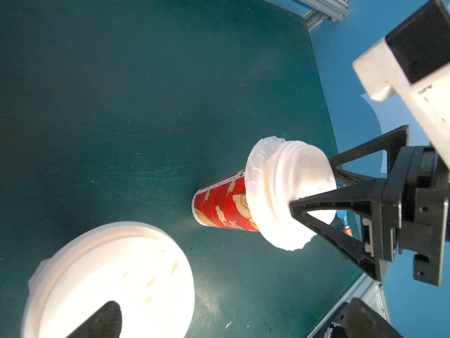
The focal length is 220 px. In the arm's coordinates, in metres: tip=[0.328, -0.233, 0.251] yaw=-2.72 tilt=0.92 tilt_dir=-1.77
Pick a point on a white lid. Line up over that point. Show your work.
White lid: pixel (124, 263)
Going straight down, the gripper lands at: (174, 279)
Offset right in the picture ≈ -0.030 m
Offset up in the picture ≈ 0.010 m
Picture right, in the arm's axes = (cos(yaw), sin(yaw)) = (cos(-2.72), sin(-2.72)) = (-0.912, -0.409)
Picture up, in the arm's axes = (-sin(yaw), cos(yaw)) = (0.409, -0.912)
Move = offset right × picture right + offset up × picture up = -0.030 × (-0.912, -0.409) + 0.010 × (0.409, -0.912) = (0.031, 0.003) m
Goal = tip + move = (0.328, -0.233) + (0.031, 0.003) = (0.359, -0.230) m
Length of the move = √(0.031² + 0.003²) = 0.031 m
Lined up before moving (within 0.02 m)? 0.031 ≥ 0.02, so no
